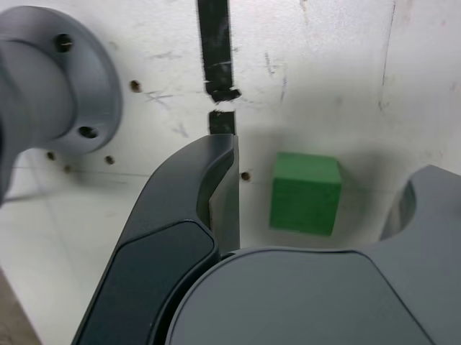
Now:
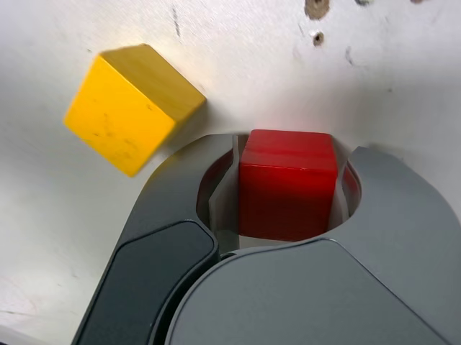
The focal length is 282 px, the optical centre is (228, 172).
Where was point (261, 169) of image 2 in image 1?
moved
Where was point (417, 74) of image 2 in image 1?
out of view
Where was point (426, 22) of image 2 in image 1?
out of view
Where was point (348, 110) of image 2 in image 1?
out of view
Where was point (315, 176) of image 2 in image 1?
moved
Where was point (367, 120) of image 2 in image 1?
out of view
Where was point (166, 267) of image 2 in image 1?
on the gripper
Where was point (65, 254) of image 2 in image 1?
out of view
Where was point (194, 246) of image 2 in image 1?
on the gripper
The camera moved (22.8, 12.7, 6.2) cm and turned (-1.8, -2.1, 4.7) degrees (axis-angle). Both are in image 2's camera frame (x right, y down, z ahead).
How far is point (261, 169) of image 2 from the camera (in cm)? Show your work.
In image 1: it moved, so can't triangulate
Depth ~ 10.8 cm
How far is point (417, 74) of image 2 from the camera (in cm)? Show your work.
In image 1: out of view, so can't triangulate
Depth ~ 11.8 cm
